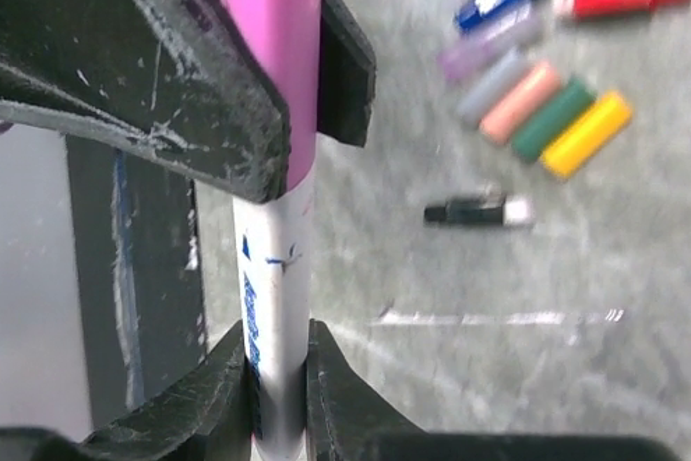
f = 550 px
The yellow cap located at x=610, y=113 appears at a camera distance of 0.18 m.
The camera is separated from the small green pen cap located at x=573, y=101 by 0.19 m.
